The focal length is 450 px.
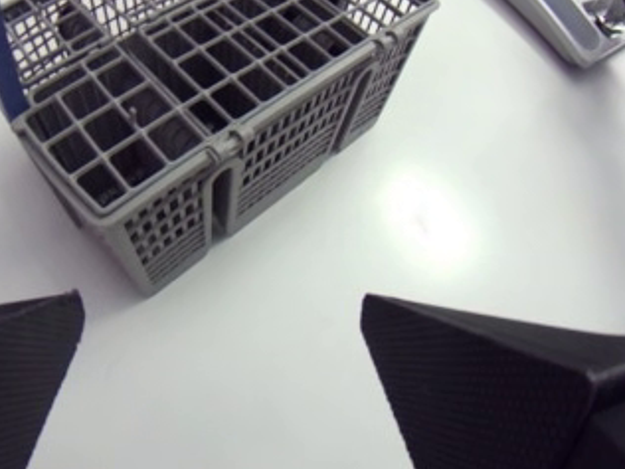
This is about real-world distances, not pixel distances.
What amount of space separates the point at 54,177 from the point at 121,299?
0.120m

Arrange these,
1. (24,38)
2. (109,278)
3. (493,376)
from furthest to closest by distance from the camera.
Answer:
(109,278)
(24,38)
(493,376)

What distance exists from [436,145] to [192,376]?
9.45 inches

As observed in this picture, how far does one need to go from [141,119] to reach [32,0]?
104 millimetres

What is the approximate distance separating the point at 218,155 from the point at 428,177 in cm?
20.5

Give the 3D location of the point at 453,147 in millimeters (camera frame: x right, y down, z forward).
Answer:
(114, -66, 339)

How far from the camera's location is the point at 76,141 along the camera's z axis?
151mm

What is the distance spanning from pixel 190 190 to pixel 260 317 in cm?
10.5

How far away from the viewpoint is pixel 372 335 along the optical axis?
0.116 metres

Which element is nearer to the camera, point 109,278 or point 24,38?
point 24,38

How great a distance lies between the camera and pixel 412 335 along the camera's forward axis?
0.318 feet

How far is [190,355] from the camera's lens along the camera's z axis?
243 millimetres

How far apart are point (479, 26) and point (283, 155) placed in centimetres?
31.8

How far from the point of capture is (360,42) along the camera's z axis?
0.639 feet

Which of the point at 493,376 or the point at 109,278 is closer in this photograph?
the point at 493,376

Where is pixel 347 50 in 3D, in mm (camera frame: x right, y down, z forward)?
(18, -84, 196)

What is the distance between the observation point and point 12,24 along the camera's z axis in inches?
6.39

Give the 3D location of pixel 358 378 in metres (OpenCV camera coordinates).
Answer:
(0.030, 0.086, 0.258)

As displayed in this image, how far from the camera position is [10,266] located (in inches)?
9.26

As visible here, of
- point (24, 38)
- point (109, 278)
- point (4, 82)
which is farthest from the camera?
point (109, 278)

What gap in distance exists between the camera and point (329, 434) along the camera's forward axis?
24.2cm

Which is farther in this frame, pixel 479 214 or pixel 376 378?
pixel 479 214

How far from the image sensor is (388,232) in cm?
29.8
